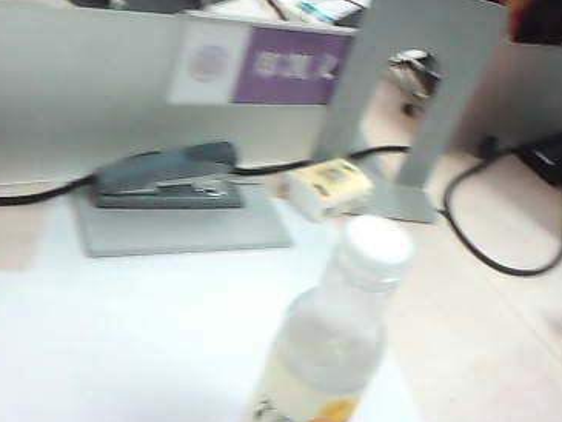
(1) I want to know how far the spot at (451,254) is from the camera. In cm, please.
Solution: Estimated at 72.5 cm.
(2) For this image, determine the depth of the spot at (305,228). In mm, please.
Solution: Its depth is about 682 mm.
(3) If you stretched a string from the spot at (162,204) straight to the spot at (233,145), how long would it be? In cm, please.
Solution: Around 8.1 cm, point to point.
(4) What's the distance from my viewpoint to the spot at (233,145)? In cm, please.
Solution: It's about 64.3 cm away.
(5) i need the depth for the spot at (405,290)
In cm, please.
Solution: Approximately 65.8 cm.
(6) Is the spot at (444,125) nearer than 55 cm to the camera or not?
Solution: No.
